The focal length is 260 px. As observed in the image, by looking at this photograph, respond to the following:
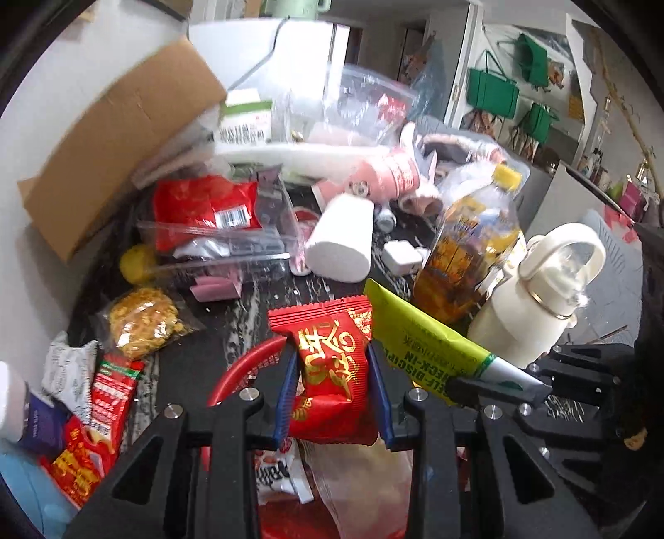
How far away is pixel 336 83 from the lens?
355 millimetres

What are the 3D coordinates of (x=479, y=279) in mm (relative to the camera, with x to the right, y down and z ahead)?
(154, -1, 233)

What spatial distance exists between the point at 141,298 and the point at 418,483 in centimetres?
30.2

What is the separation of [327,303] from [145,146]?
0.673ft

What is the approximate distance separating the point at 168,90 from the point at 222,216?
0.553ft

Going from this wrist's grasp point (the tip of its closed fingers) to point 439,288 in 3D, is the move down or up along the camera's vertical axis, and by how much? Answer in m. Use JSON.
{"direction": "up", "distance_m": 0.026}

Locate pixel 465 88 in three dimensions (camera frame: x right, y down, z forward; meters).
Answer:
(0.948, -1.351, 1.218)

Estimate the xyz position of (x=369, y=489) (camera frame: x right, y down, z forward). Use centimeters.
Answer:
(2.1, 11.2, 10.2)

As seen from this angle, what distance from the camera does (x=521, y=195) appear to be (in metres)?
1.493

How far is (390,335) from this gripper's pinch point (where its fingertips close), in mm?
37

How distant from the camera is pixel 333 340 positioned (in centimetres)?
10.9

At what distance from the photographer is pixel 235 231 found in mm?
284

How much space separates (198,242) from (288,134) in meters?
0.327

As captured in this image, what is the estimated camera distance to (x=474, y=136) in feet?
1.812

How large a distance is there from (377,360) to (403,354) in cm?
4.6

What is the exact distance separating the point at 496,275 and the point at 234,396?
270 mm

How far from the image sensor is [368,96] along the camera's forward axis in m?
0.376

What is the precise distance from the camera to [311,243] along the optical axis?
0.303 m

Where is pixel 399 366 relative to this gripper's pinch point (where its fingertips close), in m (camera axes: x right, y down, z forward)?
(0.041, 0.016, 0.011)

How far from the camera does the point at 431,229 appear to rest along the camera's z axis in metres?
0.473

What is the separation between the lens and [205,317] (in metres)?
0.262

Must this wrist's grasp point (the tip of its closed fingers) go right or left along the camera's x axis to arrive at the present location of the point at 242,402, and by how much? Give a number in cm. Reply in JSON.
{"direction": "left", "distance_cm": 2.8}

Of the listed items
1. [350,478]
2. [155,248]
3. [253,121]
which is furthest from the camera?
[253,121]

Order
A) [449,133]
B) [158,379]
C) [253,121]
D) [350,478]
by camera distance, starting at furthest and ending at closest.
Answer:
[449,133]
[253,121]
[158,379]
[350,478]

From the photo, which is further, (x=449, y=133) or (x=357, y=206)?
(x=449, y=133)

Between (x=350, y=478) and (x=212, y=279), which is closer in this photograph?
(x=350, y=478)

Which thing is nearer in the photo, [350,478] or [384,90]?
[350,478]
